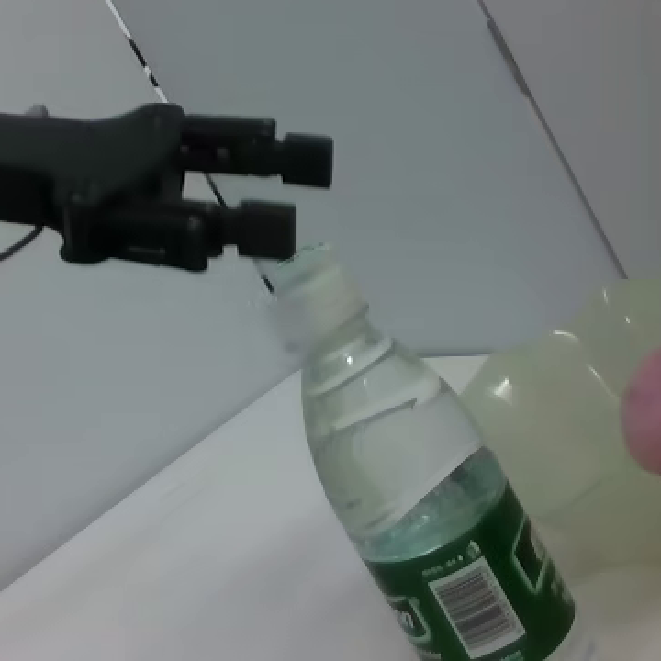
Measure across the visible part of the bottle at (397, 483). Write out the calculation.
True size ≈ 5.6 cm
Opposite edges: (338, 518), (478, 437)
Size in the image = sqrt((478 - 338)^2 + (518 - 437)^2) = 162 px
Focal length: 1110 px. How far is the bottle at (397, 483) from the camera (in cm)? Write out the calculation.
Distance = focal length * true size / size in the image = 1110 * 5.6 / 162 = 38.4 cm
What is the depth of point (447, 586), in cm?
37.6
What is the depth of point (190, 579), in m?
0.681
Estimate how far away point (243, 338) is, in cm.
97.4
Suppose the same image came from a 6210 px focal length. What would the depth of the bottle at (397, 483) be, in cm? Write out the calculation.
Distance = focal length * true size / size in the image = 6210 * 5.6 / 162 = 214.7 cm
